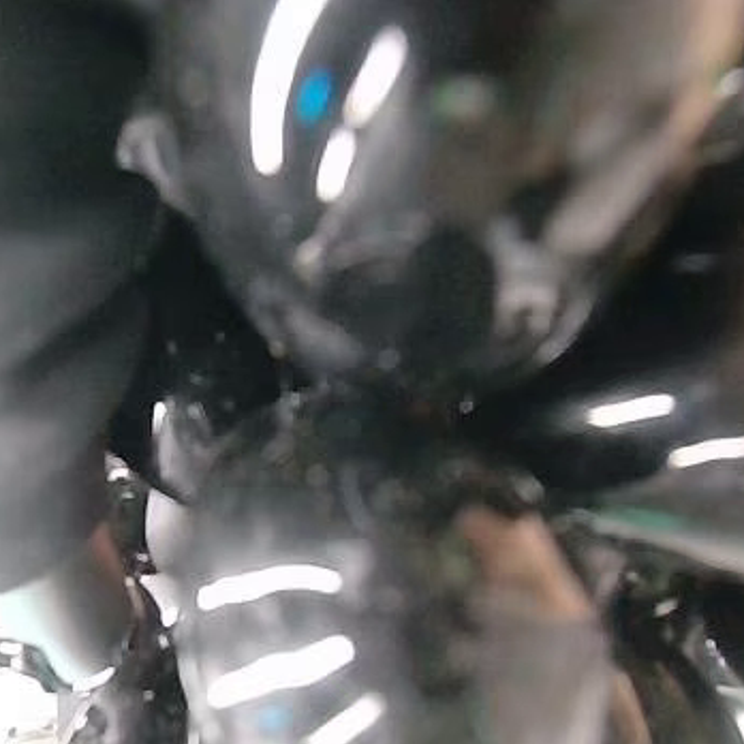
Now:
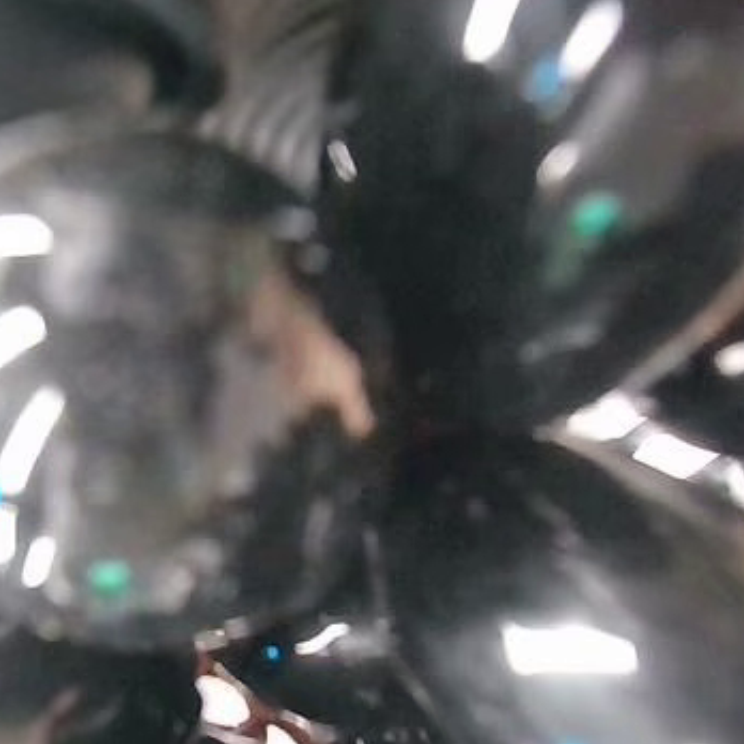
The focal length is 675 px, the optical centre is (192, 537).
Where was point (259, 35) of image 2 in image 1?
out of view
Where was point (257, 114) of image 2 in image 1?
out of view
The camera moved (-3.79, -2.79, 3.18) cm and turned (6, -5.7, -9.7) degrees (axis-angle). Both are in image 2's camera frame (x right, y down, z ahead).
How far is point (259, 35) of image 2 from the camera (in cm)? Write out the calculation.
Same point in image 1: out of view, so can't triangulate
Estimated depth ≈ 6.2 cm
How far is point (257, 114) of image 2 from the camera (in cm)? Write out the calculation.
Same point in image 1: out of view, so can't triangulate
Estimated depth ≈ 6.8 cm
